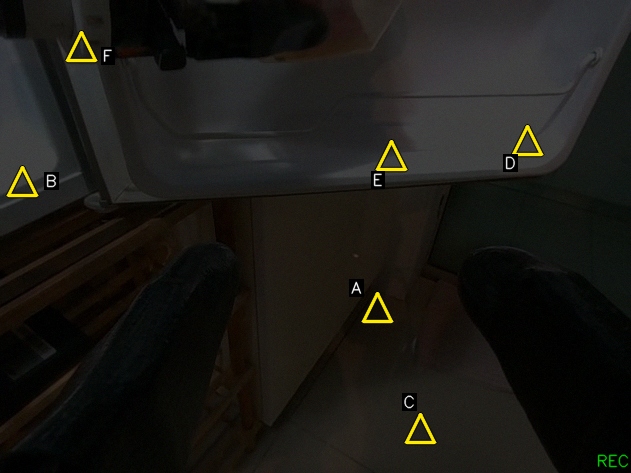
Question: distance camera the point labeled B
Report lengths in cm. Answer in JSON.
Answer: {"estimate_cm": 29.5}

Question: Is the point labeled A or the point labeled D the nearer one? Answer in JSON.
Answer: {"estimate": "point labeled D"}

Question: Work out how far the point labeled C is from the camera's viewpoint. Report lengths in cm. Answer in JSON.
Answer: {"estimate_cm": 83.1}

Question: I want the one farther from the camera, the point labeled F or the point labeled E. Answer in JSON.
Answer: {"estimate": "point labeled E"}

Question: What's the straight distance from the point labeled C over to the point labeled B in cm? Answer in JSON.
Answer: {"estimate_cm": 82.3}

